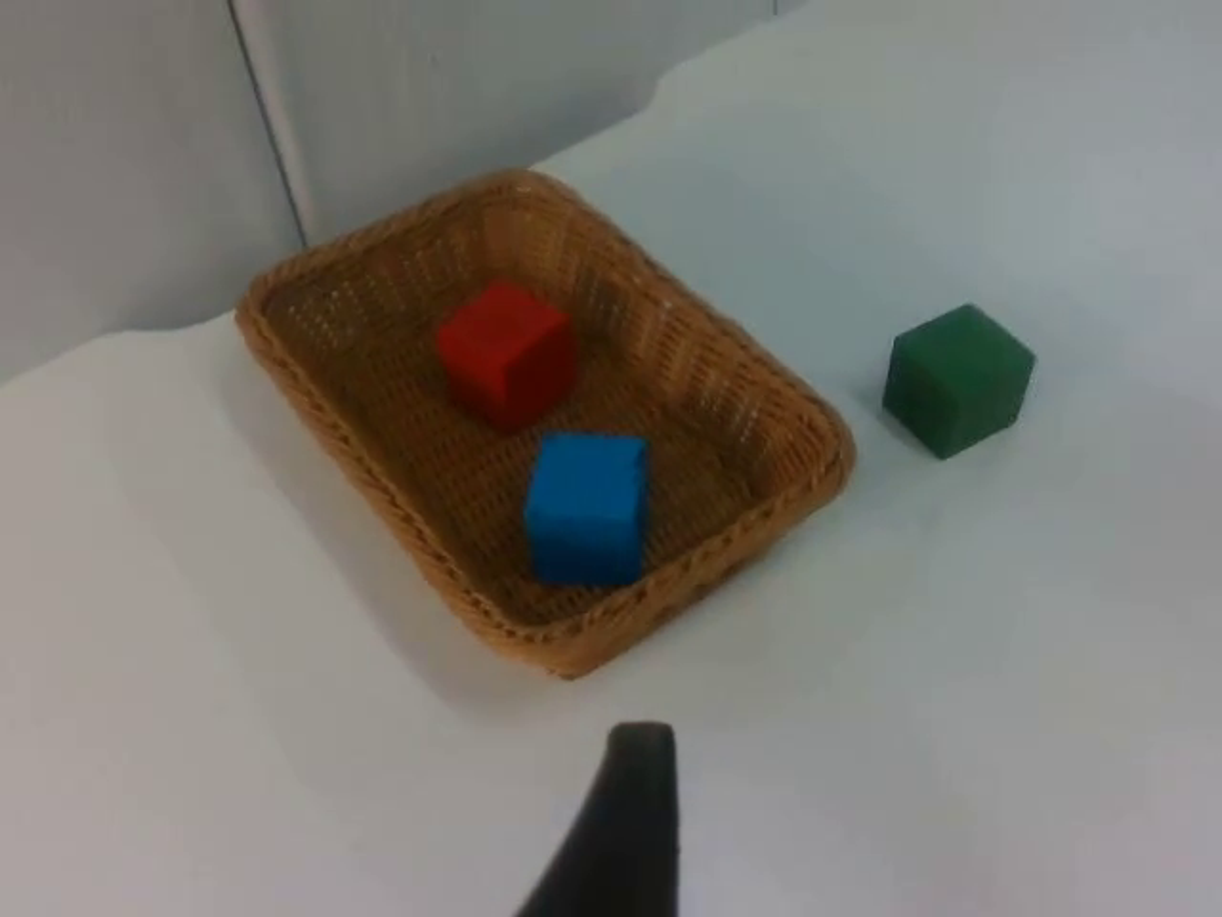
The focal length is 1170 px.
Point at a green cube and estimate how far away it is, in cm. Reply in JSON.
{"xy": [959, 379], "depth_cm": 57.3}
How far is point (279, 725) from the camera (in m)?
0.519
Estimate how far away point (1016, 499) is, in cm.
58.5
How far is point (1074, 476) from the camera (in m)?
0.594
